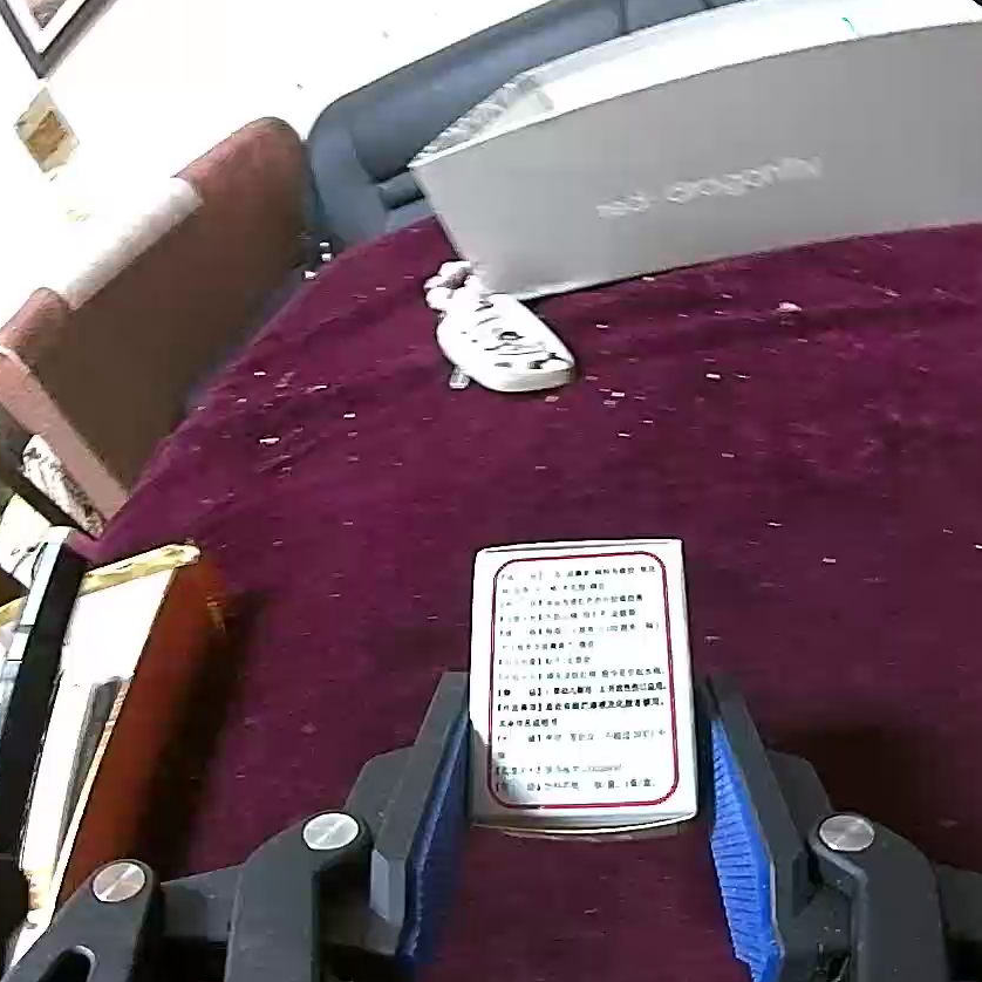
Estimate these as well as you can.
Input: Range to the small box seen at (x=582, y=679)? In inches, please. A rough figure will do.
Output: 4 in
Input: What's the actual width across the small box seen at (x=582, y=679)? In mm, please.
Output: 35 mm
